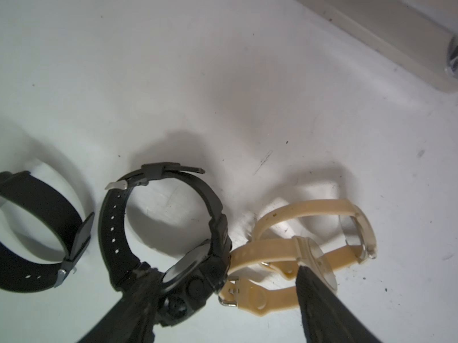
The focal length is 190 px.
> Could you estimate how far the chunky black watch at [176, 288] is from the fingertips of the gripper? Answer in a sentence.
Measured from the fingertips, the chunky black watch at [176, 288] is 2.5 centimeters away.
